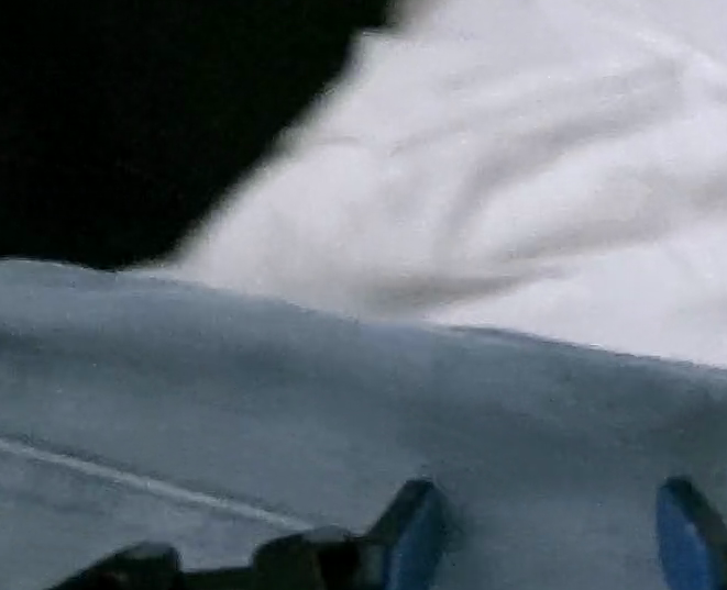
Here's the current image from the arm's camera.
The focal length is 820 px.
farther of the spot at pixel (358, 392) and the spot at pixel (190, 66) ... The spot at pixel (190, 66)
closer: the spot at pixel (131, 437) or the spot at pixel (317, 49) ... The spot at pixel (131, 437)
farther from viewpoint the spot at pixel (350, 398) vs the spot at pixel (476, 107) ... The spot at pixel (476, 107)
